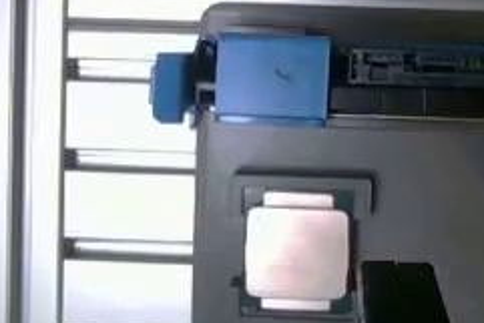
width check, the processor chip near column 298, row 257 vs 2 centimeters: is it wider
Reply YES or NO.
YES
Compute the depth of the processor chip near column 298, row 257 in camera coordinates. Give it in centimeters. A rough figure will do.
32 centimeters
